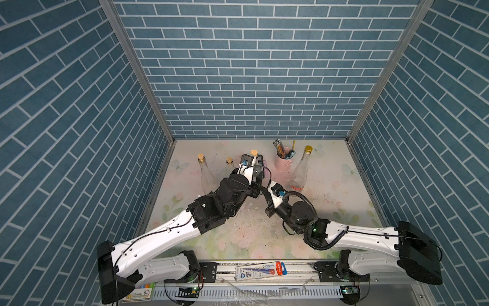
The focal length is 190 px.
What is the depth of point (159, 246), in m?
0.421
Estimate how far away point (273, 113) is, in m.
1.114
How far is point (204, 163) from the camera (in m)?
0.737
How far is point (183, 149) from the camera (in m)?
1.192
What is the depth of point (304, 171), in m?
0.836
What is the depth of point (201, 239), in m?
0.840
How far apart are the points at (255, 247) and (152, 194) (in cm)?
63.2
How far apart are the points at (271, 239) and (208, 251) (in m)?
0.276
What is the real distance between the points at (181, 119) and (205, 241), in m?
0.723
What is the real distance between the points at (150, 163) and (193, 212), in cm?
70.1
